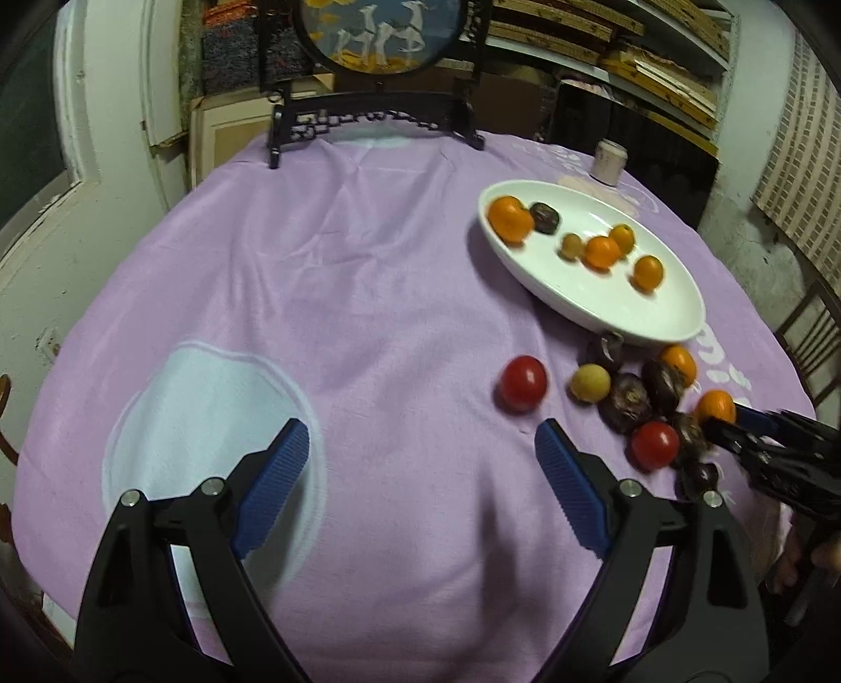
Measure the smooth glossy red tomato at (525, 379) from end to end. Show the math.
Actual size ≈ 3.2 cm
Opposite edges: (511, 409), (536, 358)
Size in the image = √((536 − 511)² + (409 − 358)²) = 57 px
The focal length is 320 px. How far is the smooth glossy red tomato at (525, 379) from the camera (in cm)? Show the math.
Depth = focal length × actual size / size in the image = 320 × 3.2 / 57 = 18.0 cm
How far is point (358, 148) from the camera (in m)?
0.469
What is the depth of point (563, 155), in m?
0.614
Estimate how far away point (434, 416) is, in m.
0.167
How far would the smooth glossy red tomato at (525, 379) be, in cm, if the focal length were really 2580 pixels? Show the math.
Depth = focal length × actual size / size in the image = 2580 × 3.2 / 57 = 144.8 cm
